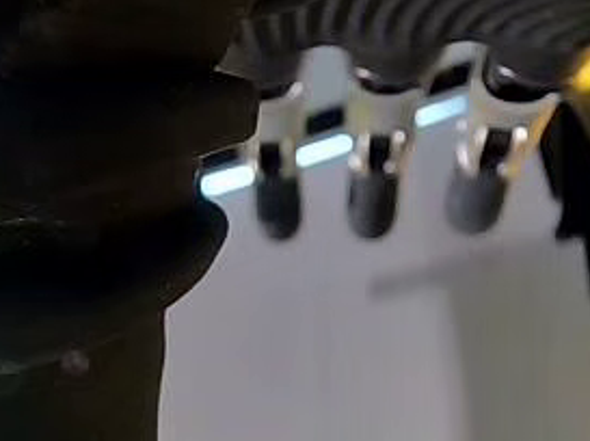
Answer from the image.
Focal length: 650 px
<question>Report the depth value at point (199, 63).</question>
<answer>6.4 centimetres</answer>
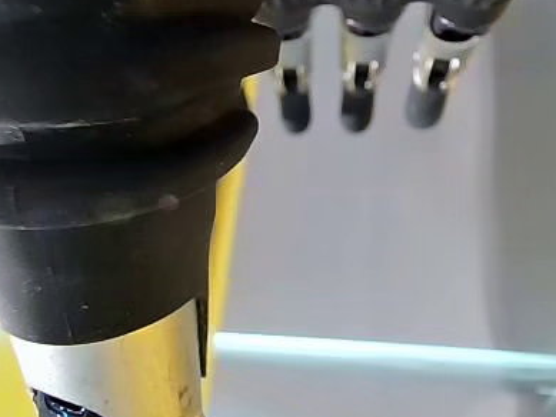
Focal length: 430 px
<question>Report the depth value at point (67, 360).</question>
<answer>7.5 centimetres</answer>
